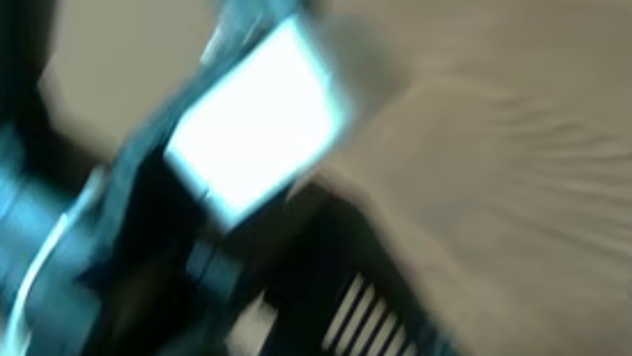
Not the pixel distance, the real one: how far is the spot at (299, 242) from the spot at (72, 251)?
7.0 cm

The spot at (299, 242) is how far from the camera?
22.5 cm

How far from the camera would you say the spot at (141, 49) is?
91.6 cm

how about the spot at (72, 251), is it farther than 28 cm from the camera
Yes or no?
no

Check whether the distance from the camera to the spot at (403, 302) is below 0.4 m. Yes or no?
yes

